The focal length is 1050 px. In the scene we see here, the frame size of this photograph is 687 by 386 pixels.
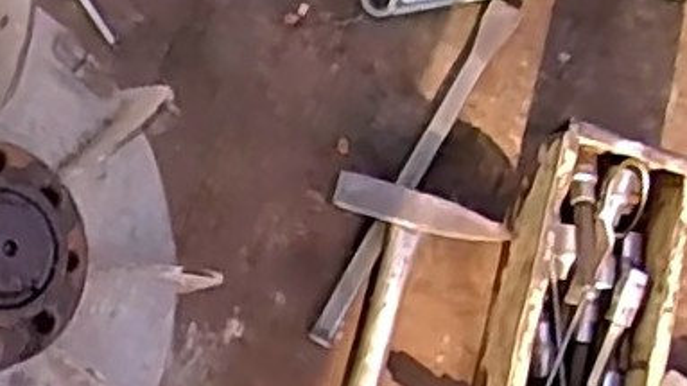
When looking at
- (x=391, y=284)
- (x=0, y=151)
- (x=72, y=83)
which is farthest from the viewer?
(x=391, y=284)

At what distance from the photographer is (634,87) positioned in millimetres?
784

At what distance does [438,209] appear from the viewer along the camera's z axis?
2.381 feet

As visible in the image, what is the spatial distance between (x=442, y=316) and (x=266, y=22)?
9.65 inches

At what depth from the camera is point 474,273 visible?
0.766m

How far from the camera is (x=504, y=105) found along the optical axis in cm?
77.2

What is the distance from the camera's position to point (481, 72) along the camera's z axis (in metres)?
0.765

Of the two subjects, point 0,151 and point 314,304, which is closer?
point 0,151

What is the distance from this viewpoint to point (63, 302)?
0.378m

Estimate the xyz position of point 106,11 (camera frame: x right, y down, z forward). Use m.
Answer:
(-0.165, -0.126, 0.736)

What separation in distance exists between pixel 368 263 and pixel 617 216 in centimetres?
17.8

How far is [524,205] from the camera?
2.413 feet

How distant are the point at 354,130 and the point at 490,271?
0.143 meters

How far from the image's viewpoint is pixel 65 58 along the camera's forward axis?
43.6 centimetres

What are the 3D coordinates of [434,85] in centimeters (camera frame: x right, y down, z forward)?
(6.6, -7.8, 76.5)

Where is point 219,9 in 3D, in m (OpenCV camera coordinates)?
(-0.088, -0.129, 0.747)

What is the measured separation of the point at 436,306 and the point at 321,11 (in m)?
0.228

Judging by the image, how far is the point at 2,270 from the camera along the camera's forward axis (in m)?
0.351

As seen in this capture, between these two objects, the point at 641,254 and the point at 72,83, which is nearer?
the point at 72,83

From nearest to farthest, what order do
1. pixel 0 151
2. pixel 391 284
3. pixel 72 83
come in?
pixel 0 151 → pixel 72 83 → pixel 391 284

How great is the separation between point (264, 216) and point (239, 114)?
0.244ft

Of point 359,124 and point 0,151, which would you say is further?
point 359,124

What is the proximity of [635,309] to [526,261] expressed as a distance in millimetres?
95
